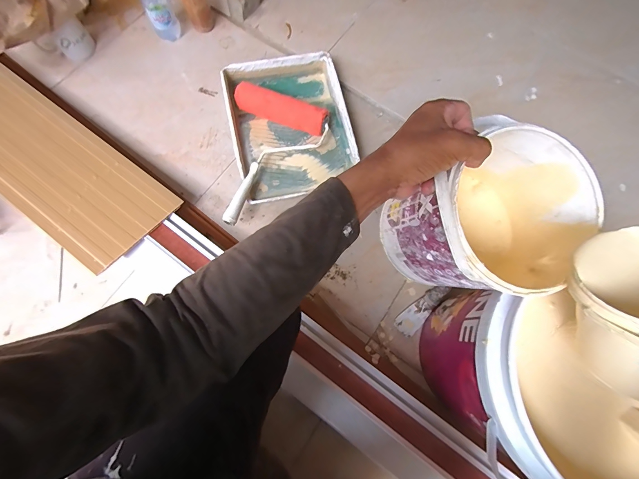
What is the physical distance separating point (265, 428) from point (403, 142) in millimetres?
565

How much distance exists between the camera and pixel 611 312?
0.824 ft

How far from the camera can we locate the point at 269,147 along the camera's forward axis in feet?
2.347

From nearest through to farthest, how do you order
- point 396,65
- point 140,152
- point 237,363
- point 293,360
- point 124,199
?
point 237,363, point 293,360, point 124,199, point 140,152, point 396,65

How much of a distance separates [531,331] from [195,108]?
0.838m

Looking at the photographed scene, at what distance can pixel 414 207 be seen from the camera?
1.237 feet

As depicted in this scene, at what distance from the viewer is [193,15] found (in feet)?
2.653

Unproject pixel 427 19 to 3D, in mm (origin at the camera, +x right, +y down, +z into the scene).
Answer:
(310, -634, 889)

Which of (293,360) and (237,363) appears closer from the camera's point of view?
(237,363)

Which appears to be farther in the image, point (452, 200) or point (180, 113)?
point (180, 113)

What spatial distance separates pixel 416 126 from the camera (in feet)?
0.955

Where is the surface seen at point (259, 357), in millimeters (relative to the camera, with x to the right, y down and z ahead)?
(-75, 149, 390)

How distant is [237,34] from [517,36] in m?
0.790

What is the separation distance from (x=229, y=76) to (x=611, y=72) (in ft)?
3.337

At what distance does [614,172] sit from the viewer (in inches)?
29.77

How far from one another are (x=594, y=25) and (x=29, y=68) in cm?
156.5

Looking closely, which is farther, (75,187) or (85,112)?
(85,112)

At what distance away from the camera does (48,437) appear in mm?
187

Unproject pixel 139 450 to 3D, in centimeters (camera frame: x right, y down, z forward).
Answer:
(-19.5, 22.9, 33.5)

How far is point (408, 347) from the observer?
64.1 cm

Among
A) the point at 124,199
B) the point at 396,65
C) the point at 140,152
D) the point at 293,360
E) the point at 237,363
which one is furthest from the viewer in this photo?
the point at 396,65

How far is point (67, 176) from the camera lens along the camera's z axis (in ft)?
2.066

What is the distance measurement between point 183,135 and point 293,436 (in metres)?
0.709
